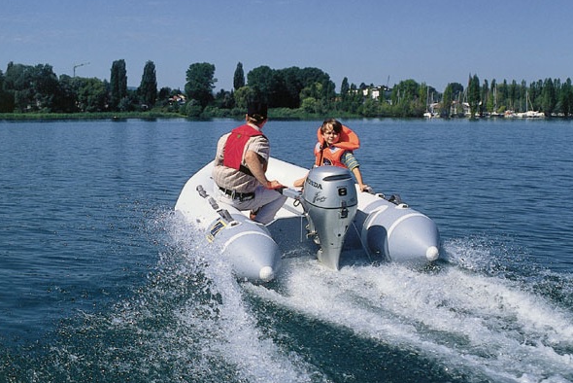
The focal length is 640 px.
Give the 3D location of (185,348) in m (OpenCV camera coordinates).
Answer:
(-0.66, 1.03, 4.24)

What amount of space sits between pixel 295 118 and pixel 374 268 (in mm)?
50182

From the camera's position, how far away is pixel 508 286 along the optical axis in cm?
520

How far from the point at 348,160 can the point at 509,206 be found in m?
5.14

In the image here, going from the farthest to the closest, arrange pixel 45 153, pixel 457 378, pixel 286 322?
pixel 45 153
pixel 286 322
pixel 457 378

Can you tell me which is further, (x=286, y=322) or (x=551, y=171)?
(x=551, y=171)

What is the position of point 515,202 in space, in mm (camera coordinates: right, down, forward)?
(3822, 186, 10759)

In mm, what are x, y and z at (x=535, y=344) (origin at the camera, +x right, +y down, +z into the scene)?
(1592, 977, 4119)

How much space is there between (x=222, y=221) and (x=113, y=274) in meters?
1.38

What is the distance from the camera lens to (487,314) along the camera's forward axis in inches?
182

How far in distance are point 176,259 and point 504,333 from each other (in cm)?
356

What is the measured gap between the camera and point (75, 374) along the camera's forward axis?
4004 millimetres

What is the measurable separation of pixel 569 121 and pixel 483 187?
148 ft

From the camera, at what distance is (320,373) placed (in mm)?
3885

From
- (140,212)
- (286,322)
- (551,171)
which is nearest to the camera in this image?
(286,322)

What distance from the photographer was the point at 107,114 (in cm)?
5156

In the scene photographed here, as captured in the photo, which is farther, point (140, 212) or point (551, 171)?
point (551, 171)

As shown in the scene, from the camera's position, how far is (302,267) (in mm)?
5547

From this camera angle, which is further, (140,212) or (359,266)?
(140,212)

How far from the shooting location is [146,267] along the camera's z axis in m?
6.40

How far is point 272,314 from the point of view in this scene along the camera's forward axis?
15.3 feet

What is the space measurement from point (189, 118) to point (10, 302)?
1982 inches

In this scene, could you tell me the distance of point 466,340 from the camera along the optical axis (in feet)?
13.7
